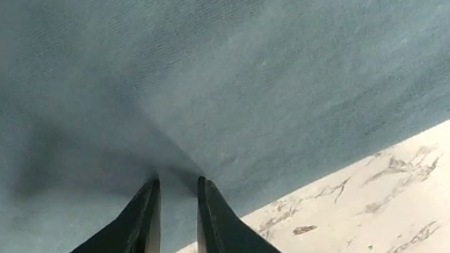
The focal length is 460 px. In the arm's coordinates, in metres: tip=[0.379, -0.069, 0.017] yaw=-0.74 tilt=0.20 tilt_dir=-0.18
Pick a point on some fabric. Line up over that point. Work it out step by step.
Fabric: pixel (42, 29)
Where the gripper would land: (174, 179)
Offset right in the picture ≈ -0.029 m
Offset up in the picture ≈ 0.063 m
Picture right, in the arm's axes = (cos(yaw), sin(yaw)) = (cos(-0.74), sin(-0.74)) = (0.738, -0.674)
Picture up, in the arm's axes = (-sin(yaw), cos(yaw)) = (0.674, 0.738)
Move = offset right × picture right + offset up × picture up = -0.029 × (0.738, -0.674) + 0.063 × (0.674, 0.738) = (0.021, 0.066) m
Goal = tip + move = (0.379, -0.069) + (0.021, 0.066) = (0.400, -0.003) m
Distance to move = √(0.021² + 0.066²) = 0.069 m
Lined up before moving (within 0.02 m)? 0.069 ≥ 0.02, so no
